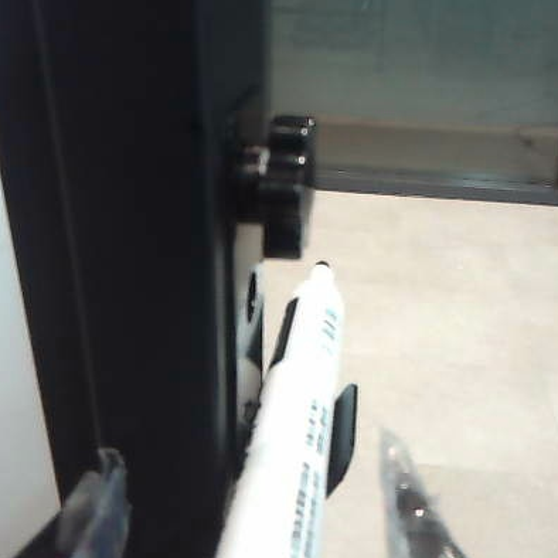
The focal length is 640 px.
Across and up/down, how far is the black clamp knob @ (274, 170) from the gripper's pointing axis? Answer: Right 0.3cm, up 4.1cm.
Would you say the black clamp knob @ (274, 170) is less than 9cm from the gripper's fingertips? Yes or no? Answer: Yes.
